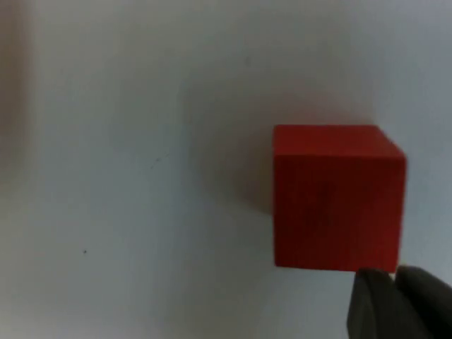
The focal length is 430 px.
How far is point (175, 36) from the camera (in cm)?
21.3
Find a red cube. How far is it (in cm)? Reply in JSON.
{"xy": [340, 174], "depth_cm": 16.9}
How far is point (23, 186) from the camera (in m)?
0.248
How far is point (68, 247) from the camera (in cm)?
25.5
